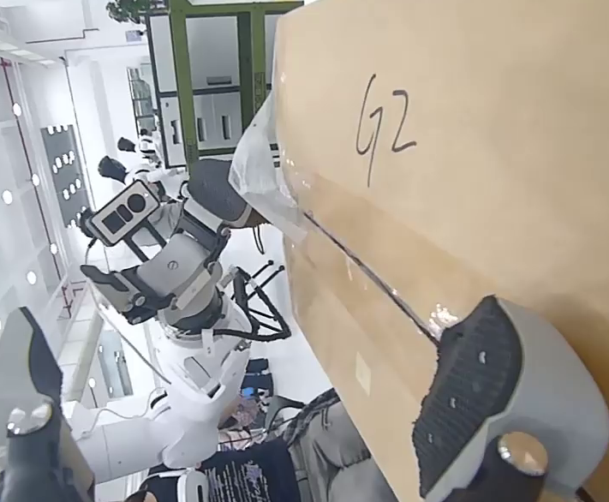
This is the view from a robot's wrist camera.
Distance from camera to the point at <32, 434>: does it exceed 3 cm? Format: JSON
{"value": true}
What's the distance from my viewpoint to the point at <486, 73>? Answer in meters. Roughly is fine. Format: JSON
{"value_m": 0.11}
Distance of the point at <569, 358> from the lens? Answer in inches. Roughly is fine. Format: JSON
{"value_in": 3}
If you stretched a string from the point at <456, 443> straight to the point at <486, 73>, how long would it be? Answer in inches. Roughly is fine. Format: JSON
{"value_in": 4}
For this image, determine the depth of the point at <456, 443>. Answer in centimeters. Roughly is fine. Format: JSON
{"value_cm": 8}
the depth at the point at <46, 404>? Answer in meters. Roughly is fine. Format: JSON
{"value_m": 0.08}
